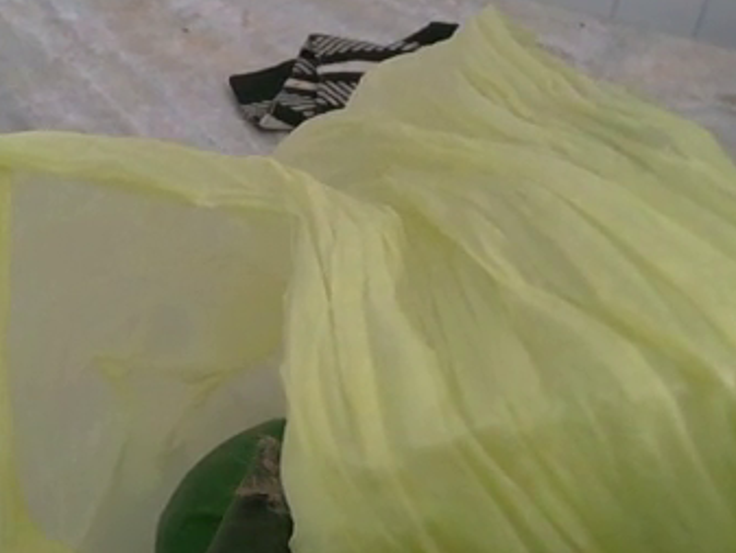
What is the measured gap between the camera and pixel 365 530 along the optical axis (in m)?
0.070

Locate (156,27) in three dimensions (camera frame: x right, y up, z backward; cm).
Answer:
(-14.6, 17.1, -56.8)

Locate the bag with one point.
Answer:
[573, 366]

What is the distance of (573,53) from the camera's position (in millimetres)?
571

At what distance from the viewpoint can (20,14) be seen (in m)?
0.575

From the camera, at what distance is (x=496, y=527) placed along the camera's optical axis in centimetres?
6.9

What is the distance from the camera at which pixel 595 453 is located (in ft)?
0.227

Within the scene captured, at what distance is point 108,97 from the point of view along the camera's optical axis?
0.507m

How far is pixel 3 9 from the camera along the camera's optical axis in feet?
1.889

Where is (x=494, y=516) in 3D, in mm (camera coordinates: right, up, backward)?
(10, -18, -69)

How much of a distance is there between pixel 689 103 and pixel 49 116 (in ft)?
1.276

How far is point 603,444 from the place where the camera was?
2.71 inches

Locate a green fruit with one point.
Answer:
(195, 510)
